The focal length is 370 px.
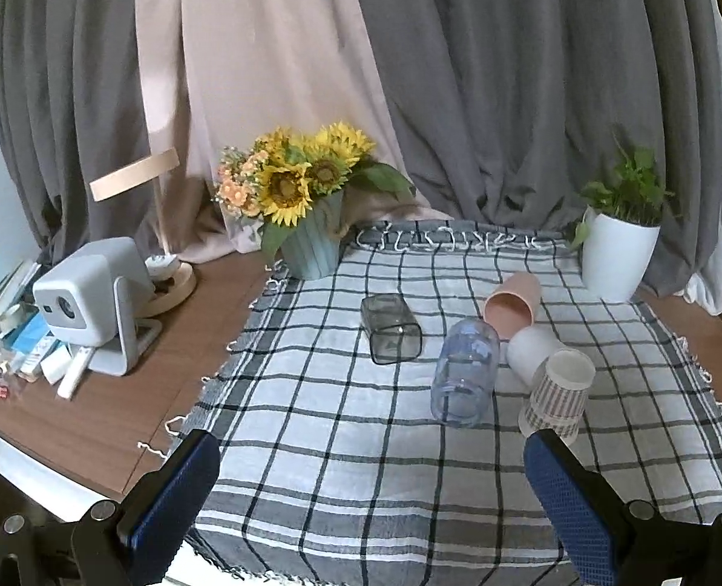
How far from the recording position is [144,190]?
2.714 feet

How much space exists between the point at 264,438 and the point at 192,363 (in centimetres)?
20.5

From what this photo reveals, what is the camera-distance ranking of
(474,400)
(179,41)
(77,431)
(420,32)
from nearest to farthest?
(474,400) < (77,431) < (420,32) < (179,41)

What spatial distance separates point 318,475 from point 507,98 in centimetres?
68.1

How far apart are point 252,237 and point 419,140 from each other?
0.429m

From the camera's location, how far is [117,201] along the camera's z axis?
0.792m

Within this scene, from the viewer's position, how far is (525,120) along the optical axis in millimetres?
580

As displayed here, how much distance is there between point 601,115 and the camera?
52.5 cm

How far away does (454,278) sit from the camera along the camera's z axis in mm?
633

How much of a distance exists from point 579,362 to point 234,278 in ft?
2.108

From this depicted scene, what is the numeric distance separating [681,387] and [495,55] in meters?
0.621

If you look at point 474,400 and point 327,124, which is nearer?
point 474,400

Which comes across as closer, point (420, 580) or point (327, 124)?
point (420, 580)

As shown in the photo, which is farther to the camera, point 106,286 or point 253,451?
point 106,286

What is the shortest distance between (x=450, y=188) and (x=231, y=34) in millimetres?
546

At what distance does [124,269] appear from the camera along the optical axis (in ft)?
1.591

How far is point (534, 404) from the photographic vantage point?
341 mm

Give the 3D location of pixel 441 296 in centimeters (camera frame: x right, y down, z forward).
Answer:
(13.2, 0.4, 60.2)

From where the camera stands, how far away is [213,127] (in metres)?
0.651

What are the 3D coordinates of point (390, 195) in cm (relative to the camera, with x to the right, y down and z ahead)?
(5.8, -19.9, 73.9)

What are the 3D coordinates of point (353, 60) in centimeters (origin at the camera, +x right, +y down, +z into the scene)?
(-1.8, -44.3, 60.8)

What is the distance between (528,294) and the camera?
47.8 centimetres

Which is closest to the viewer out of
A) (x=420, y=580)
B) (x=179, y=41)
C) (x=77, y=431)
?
(x=420, y=580)
